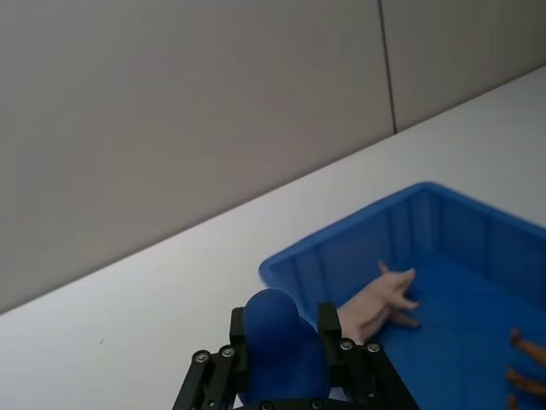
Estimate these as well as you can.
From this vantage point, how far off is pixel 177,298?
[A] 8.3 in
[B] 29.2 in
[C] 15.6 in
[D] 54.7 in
C
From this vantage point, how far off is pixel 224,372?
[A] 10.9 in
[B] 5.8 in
B
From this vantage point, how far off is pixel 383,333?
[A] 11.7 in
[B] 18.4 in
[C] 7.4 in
A
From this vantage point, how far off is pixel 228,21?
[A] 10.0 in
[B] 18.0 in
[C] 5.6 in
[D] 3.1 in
B
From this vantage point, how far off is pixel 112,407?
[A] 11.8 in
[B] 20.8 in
A
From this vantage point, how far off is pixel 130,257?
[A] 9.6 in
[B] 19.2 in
B
